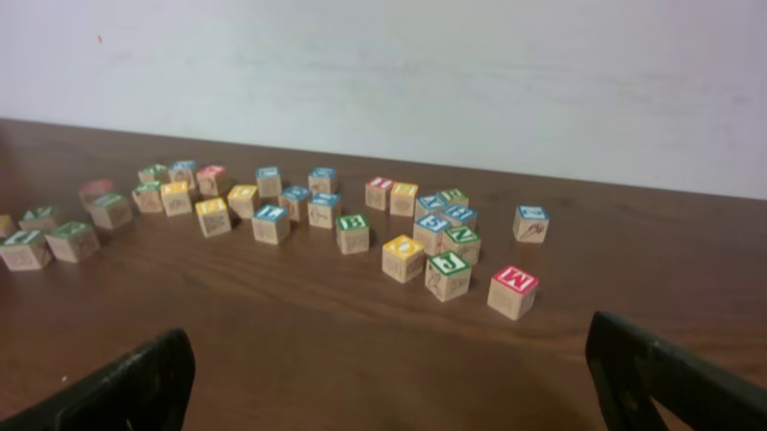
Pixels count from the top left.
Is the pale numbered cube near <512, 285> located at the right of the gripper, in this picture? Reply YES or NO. YES
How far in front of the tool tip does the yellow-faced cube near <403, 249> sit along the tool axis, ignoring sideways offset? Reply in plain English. Still 0.254m.
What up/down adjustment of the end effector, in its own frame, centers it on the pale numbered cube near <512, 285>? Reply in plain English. It's 0.121m down.
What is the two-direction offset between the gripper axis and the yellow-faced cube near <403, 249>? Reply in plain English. Move the gripper 0.021m to the right and 0.115m down.
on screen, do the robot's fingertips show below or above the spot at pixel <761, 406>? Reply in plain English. In the photo, the robot's fingertips are above the spot at pixel <761, 406>.
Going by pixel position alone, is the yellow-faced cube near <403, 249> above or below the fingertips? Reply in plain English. The yellow-faced cube near <403, 249> appears above the fingertips in the picture.
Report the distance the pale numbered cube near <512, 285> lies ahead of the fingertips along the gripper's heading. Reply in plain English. The pale numbered cube near <512, 285>: 0.204m.
